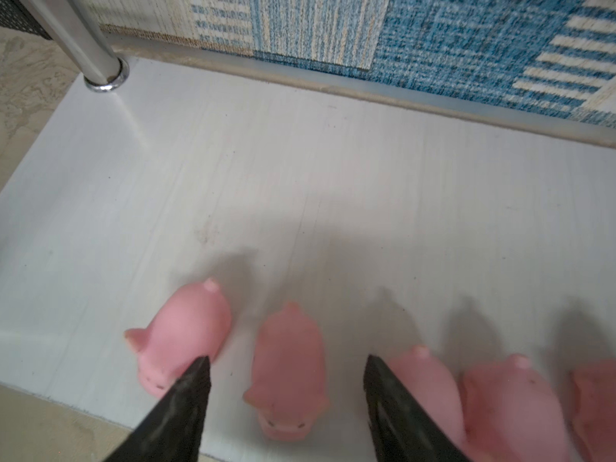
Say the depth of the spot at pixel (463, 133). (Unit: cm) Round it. 17
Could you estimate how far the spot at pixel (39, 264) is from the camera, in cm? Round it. 13
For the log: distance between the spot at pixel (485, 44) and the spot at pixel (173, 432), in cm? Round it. 34
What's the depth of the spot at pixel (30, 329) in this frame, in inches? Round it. 5
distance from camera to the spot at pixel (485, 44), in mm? 248
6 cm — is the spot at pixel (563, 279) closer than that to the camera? no
